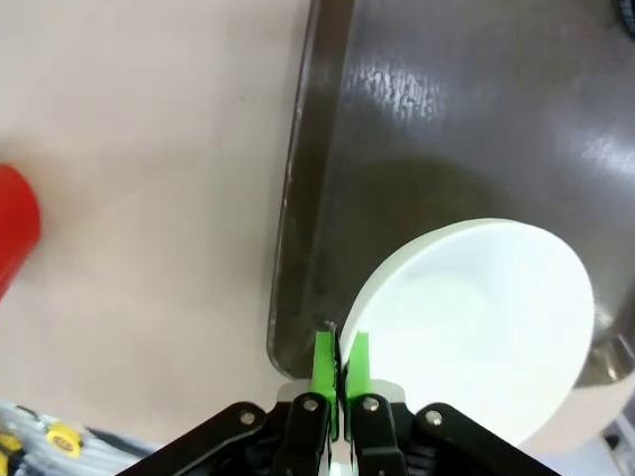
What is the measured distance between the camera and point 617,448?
73.46 inches

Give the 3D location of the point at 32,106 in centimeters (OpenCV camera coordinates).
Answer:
(-16.0, -7.4, 18.0)

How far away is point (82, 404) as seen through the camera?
0.276 metres

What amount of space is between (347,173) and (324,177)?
0.012 meters

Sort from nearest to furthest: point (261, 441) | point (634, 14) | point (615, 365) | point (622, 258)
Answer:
point (261, 441) < point (634, 14) < point (622, 258) < point (615, 365)

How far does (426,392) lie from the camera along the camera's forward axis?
0.171 meters

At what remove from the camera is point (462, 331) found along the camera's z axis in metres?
0.168

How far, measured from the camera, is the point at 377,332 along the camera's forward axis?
161 mm

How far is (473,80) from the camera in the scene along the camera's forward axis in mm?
179

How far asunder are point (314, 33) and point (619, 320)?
11.47 inches

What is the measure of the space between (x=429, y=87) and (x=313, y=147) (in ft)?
0.209

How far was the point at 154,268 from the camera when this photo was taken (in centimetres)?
22.5

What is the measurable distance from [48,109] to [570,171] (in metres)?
0.292

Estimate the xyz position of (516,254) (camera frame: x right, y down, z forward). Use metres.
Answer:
(0.075, 0.006, 0.143)

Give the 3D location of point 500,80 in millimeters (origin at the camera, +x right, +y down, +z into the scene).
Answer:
(90, -79, 179)

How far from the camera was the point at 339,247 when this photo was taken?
217 millimetres

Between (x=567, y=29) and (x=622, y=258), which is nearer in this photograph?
(x=567, y=29)

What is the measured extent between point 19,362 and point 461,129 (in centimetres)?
35.6

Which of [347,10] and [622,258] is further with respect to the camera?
[622,258]

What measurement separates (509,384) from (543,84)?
15.1 cm

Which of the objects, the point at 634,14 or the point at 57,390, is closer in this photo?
the point at 634,14

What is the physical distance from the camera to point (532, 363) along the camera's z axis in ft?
0.529

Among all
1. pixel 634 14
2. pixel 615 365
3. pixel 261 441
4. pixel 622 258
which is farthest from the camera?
pixel 615 365
